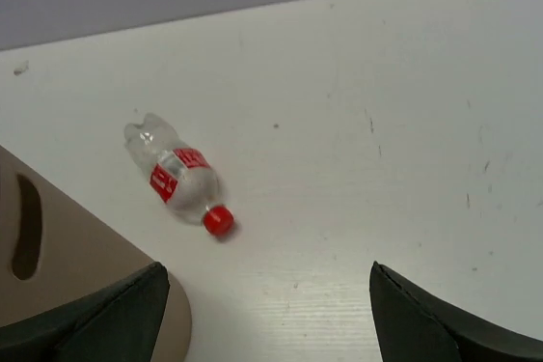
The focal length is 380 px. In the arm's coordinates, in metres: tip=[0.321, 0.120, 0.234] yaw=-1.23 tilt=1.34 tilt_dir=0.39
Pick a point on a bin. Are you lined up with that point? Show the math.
Bin: pixel (33, 256)
Where the gripper would land if lowered vertically: (333, 352)
Error right in the image ≈ -0.133 m
Error up in the image ≈ 0.024 m
Image right, in the arm's axes = (cos(yaw), sin(yaw)) = (cos(-1.23), sin(-1.23)) = (0.334, -0.942)
Image up, in the arm's axes = (-sin(yaw), cos(yaw)) = (0.942, 0.334)
Move = error right × image right + error up × image up = -0.133 × (0.334, -0.942) + 0.024 × (0.942, 0.334) = (-0.022, 0.133) m
Goal = tip + move = (0.321, 0.120) + (-0.022, 0.133) = (0.299, 0.253) m
Distance to move = √((-0.022)² + 0.133²) = 0.135 m
Lined up (within 0.02 m)? 0.135 ≥ 0.02, so no
